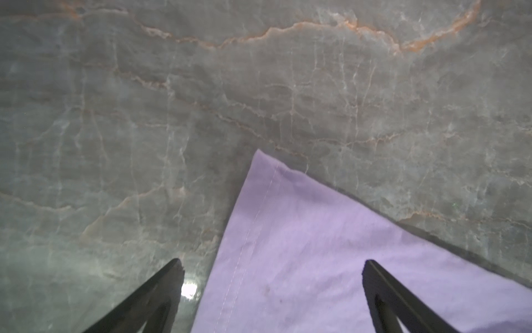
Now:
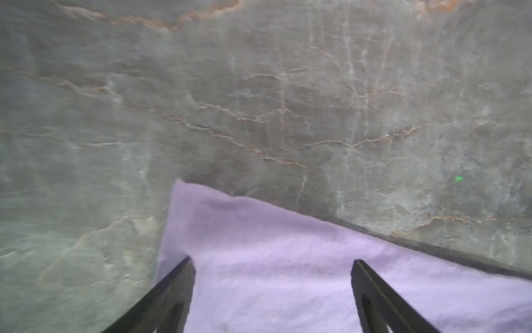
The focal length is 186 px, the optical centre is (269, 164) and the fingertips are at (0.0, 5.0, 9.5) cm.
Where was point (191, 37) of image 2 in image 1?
[230, 54]
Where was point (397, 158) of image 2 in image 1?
[381, 158]
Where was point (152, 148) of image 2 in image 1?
[191, 132]
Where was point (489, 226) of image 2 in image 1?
[462, 225]
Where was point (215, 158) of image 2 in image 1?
[238, 144]
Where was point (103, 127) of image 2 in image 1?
[158, 112]
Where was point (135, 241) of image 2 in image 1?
[167, 207]
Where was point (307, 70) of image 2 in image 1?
[312, 84]
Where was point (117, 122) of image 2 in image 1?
[169, 109]
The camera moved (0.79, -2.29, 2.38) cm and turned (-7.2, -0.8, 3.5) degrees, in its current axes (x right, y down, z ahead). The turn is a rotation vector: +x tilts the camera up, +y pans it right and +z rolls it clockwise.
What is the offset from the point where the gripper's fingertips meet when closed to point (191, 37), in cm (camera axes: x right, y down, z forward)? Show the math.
Same point in image 1: (230, 54)
Lens distortion: small
Corrected for the turn = (230, 54) rotated by (7.2, 0.8, -3.5) degrees = (221, 23)
Parallax in x = 221 − 191 = 30 px
Pixels from centre = 221 − 269 = -48 px
Depth = (focal length × move right − pixels from centre × move ahead) / parallax = (186 × 0.79 − (-48) × 2.38) / 30 = (146.94 − (-114.24)) / 30 = 261.18 / 30 = 8.7 cm
Right of the camera ≈ -3.7 cm
Down from the camera ≈ -5.6 cm
From the fingertips = (right, down, depth) − fingertips = (-3.7, -5.6, 8.7) − (0.0, 5.0, 9.5) = (-3.7, -10.6, -0.8) cm
If I closed now, would that point be between the fingertips? no
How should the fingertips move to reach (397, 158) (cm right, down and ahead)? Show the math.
Same point in image 1: (381, 158)
Lens distortion: small
Corrected for the turn = (381, 158) rotated by (7.2, 0.8, -3.5) degrees = (385, 127)
Parallax in y = 127 − 158 = -31 px
Pixels from centre = 127 − 164 = -37 px
Depth = (focal length × move down − pixels from centre × move ahead) / parallax = (186 × (-2.29) − (-37) × 2.38) / (-31) = (-425.94 − (-88.06)) / (-31) = -337.88 / (-31) = 10.9 cm
Right of the camera = (x − centre x) × depth / focal length = (397 − 269) × 10.9 / 186 = 7.5 cm
Down from the camera = (y − centre y) × depth / focal length = (158 − 164) × 10.9 / 186 = -0.4 cm
From the fingertips = (right, down, depth) − fingertips = (7.5, -0.4, 10.9) − (0.0, 5.0, 9.5) = (7.5, -5.4, 1.4) cm
If I closed now, would that point be between the fingertips? no
